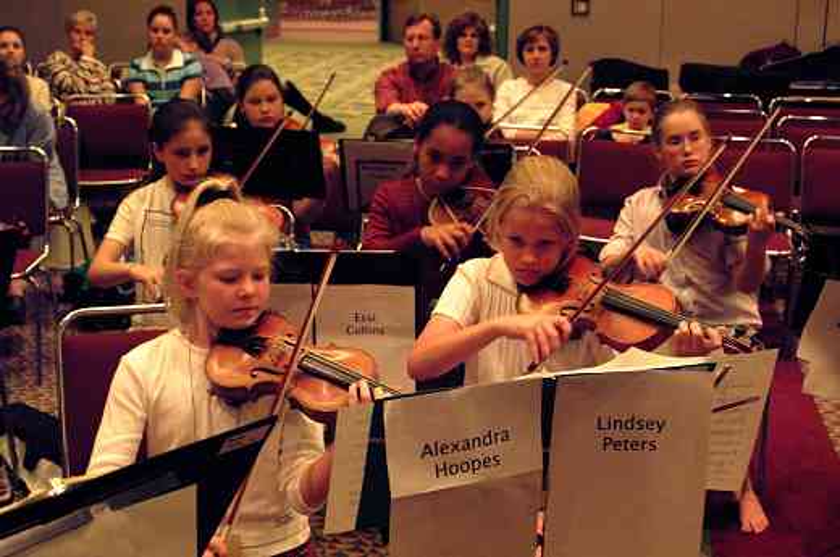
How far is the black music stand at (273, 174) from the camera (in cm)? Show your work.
Edge pixels: (211, 161), (324, 169)
Real span ≈ 33.9 cm
Apparent span = sqrt((324 - 211)^2 + (169 - 161)^2) = 113 px
Focal length ≈ 1260 px
Depth = focal length * real span / apparent span = 1260 * 33.9 / 113 = 378.0 cm
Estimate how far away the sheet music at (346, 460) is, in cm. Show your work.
Edge pixels: (356, 403), (337, 534)
Real span ≈ 15.7 cm
Apparent span = sqrt((356 - 337)^2 + (534 - 403)^2) = 132 px
Depth = focal length * real span / apparent span = 1260 * 15.7 / 132 = 149.9 cm
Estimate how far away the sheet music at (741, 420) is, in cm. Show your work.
Edge pixels: (748, 353), (729, 492)
Real span ≈ 18.9 cm
Apparent span = sqrt((748 - 729)^2 + (492 - 353)^2) = 140 px
Depth = focal length * real span / apparent span = 1260 * 18.9 / 140 = 170.1 cm
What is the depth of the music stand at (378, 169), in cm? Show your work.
Edge pixels: (361, 139), (361, 213)
Real span ≈ 22.0 cm
Apparent span = 213 - 139 = 74 px
Depth = focal length * real span / apparent span = 1260 * 22.0 / 74 = 374.6 cm
